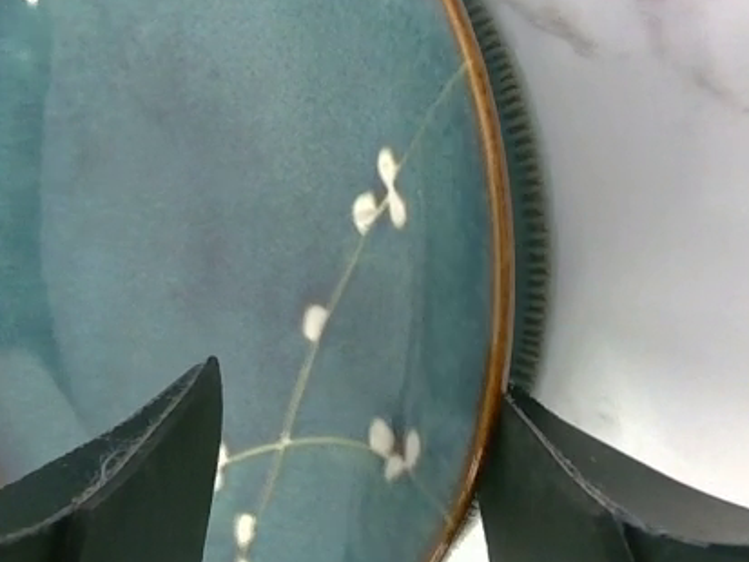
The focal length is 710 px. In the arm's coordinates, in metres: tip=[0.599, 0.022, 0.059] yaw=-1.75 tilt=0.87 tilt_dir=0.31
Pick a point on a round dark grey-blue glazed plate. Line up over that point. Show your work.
Round dark grey-blue glazed plate: at (220, 135)
Spot straight below the gripper: (386, 361)
Error right in the image ≈ -0.051 m
Error up in the image ≈ 0.055 m
Image right, in the arm's axes = (cos(yaw), sin(yaw)) = (cos(-1.75), sin(-1.75)) = (-0.178, -0.984)
Image up, in the arm's axes = (-sin(yaw), cos(yaw)) = (0.984, -0.178)
Move = error right × image right + error up × image up = -0.051 × (-0.178, -0.984) + 0.055 × (0.984, -0.178) = (0.063, 0.040) m
New position = tip + move = (0.599, 0.022) + (0.063, 0.040) = (0.662, 0.062) m
Distance to move = √(0.063² + 0.040²) = 0.075 m
Lined up before the move (within 0.02 m)? 0.075 ≥ 0.02, so no
